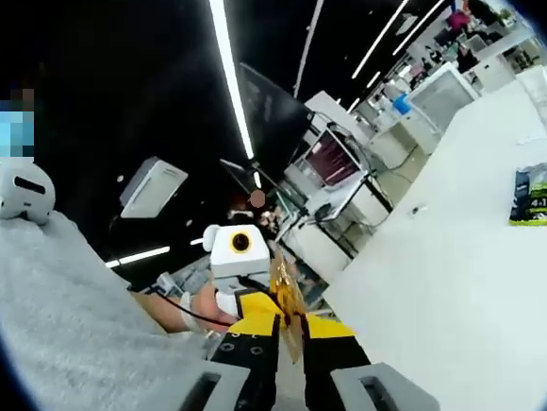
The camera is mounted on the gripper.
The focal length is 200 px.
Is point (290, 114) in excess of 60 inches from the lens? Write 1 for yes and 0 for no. 0
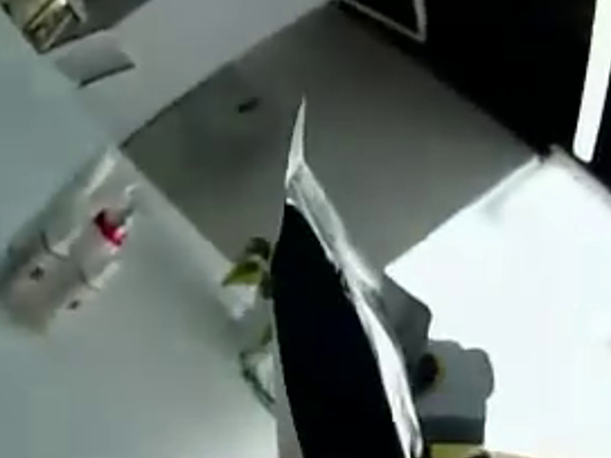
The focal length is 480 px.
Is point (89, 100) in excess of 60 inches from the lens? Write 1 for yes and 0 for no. 1
